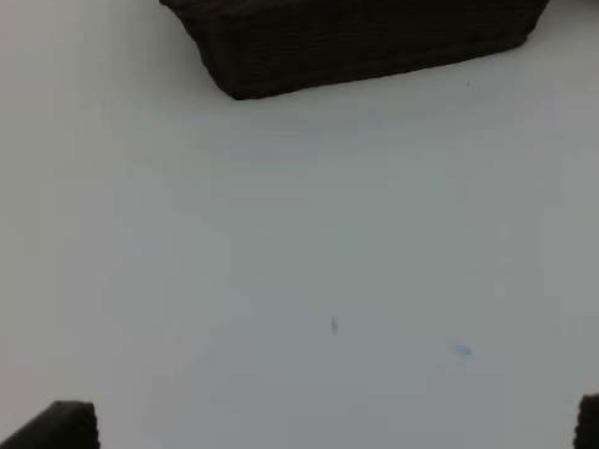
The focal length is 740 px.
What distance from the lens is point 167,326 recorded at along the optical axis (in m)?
0.426

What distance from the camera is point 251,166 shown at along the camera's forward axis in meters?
0.496

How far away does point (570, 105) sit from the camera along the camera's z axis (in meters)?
0.520

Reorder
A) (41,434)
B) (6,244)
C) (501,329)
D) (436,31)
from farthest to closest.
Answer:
(436,31), (6,244), (501,329), (41,434)

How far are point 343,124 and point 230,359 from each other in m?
0.191

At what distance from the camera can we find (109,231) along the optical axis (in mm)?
468

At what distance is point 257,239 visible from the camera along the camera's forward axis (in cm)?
46.1

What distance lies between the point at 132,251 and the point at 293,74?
167 mm

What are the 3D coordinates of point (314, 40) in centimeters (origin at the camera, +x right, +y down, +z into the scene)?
(1.0, -12.2, 49.6)

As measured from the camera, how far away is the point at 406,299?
1.417ft

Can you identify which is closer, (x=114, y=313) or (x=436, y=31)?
(x=114, y=313)

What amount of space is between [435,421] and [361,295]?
0.279 feet

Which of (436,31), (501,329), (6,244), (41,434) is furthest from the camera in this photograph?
(436,31)

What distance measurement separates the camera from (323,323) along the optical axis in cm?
42.4

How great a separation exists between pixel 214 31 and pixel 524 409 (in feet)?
0.942

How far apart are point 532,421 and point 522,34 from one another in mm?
289

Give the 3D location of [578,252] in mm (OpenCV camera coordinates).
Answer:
(169, 17, 447)

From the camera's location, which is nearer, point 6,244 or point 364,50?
point 6,244

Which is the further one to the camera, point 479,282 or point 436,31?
point 436,31

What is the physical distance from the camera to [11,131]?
52.1 cm

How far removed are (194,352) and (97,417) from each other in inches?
2.37

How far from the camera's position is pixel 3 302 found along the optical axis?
0.439 metres

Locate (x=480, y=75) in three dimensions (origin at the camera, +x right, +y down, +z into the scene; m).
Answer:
(0.132, -0.108, 0.541)
